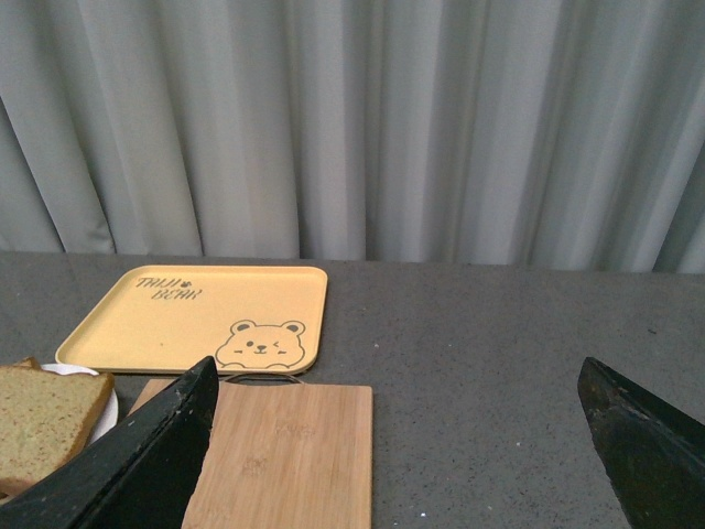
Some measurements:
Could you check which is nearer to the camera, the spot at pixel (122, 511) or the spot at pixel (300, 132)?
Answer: The spot at pixel (122, 511).
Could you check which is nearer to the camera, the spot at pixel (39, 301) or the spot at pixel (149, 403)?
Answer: The spot at pixel (149, 403).
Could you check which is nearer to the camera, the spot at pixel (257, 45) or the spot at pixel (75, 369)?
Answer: The spot at pixel (75, 369).
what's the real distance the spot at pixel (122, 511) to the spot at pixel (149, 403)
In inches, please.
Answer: 0.7 inches.
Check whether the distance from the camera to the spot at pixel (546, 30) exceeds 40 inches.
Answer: Nope.
